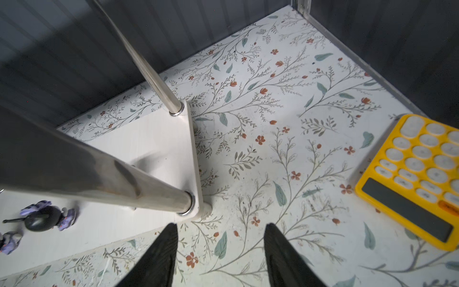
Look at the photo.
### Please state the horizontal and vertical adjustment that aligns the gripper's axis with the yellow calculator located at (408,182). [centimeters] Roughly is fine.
22 cm to the right, 4 cm down

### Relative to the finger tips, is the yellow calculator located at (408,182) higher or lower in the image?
higher

